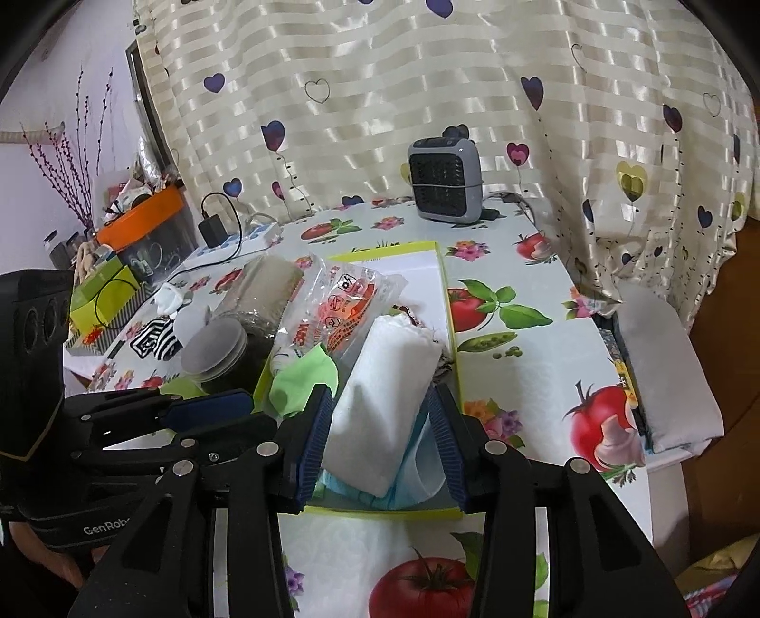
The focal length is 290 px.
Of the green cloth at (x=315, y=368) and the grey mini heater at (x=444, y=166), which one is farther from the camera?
the grey mini heater
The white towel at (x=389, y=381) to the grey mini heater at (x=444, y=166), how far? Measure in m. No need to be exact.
0.34 meters
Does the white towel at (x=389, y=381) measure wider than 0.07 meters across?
no
